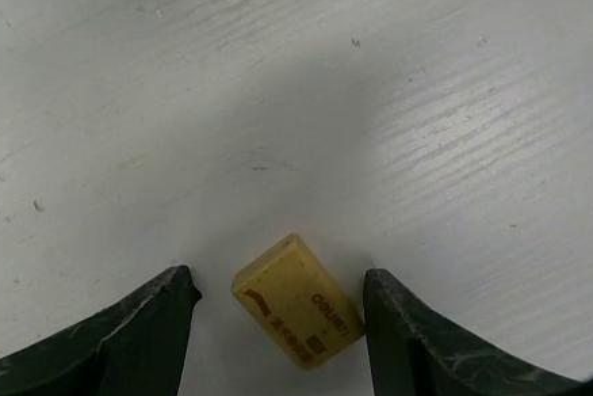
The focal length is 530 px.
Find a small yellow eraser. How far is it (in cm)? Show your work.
Position in the image: (297, 301)
Endpoints: (259, 257), (340, 351)
Size in pixels = sqrt((340 - 259)**2 + (351 - 257)**2) = 124 px
Actual size ~ 3.5 cm
Depth = focal length * actual size / size in pixels = 530 * 3.5 / 124 = 15.0 cm
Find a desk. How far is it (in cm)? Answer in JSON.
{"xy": [482, 92], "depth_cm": 13.8}
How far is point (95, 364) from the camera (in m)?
0.084
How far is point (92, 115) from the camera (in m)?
0.137
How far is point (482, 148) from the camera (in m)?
0.142
